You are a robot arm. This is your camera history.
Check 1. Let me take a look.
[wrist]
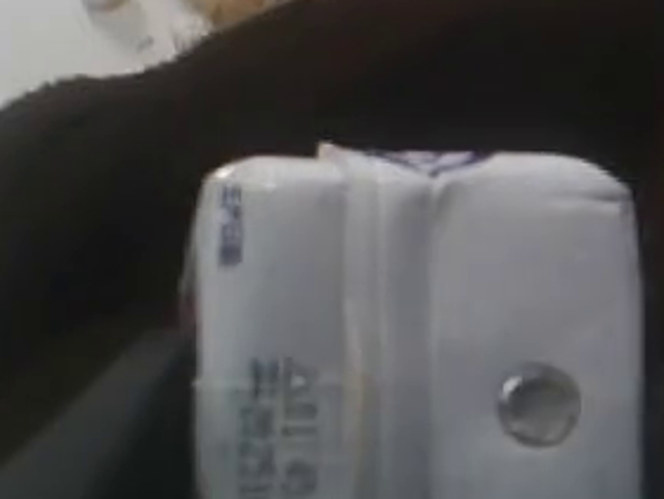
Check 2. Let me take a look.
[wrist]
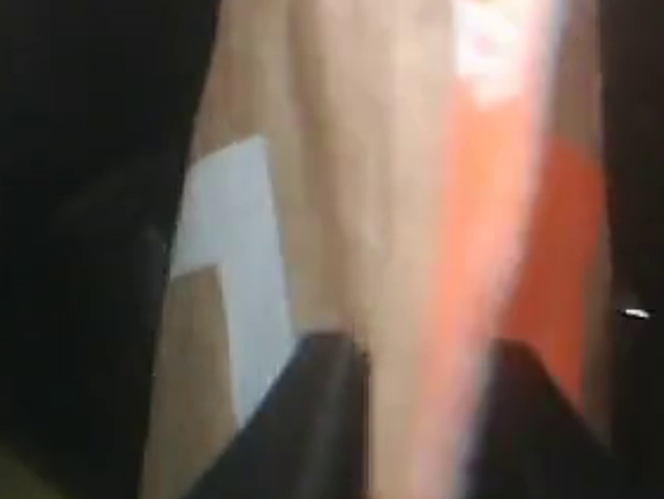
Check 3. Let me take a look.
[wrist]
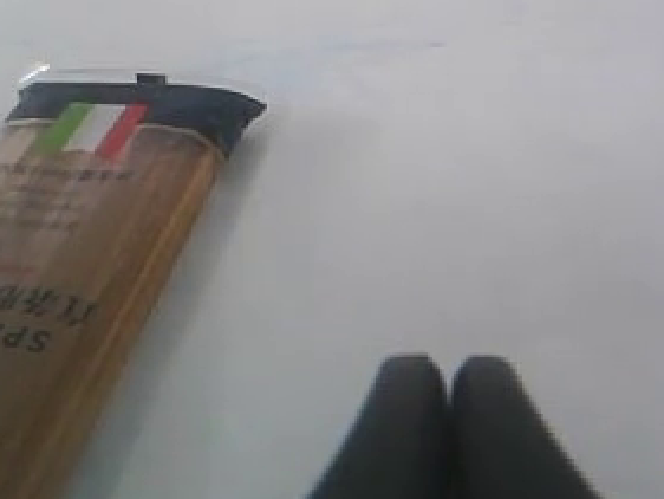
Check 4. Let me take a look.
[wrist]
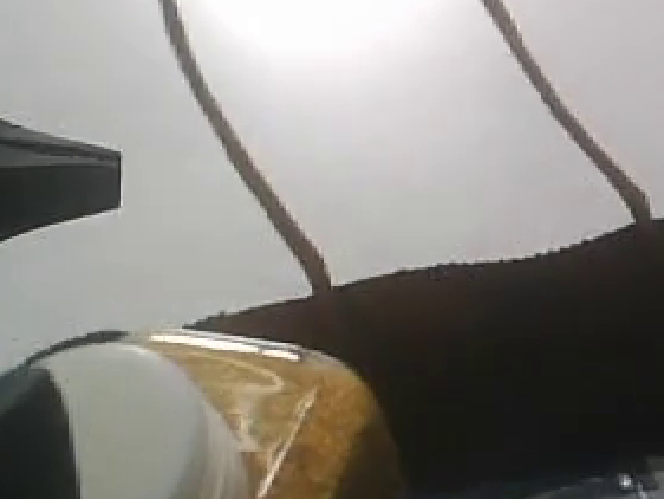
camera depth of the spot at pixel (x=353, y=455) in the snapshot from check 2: 9.4cm
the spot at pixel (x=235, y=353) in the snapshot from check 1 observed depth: 10.0cm
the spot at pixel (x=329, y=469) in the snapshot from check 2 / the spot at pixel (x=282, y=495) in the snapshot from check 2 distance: 0.8cm
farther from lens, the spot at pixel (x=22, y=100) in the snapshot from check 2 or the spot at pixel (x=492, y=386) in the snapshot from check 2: the spot at pixel (x=22, y=100) in the snapshot from check 2
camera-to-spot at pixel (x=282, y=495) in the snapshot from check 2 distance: 8.0cm
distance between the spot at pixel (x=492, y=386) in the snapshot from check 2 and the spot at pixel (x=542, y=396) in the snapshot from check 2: 0.4cm
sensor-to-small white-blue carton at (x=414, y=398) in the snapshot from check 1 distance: 10.0cm
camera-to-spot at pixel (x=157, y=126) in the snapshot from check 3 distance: 43.0cm
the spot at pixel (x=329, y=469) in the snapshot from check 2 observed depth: 8.7cm
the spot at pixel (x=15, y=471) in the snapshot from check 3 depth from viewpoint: 32.8cm
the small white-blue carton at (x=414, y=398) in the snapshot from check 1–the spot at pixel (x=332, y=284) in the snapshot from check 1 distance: 1.2cm
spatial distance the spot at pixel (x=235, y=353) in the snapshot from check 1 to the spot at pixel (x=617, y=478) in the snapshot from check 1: 3.3cm
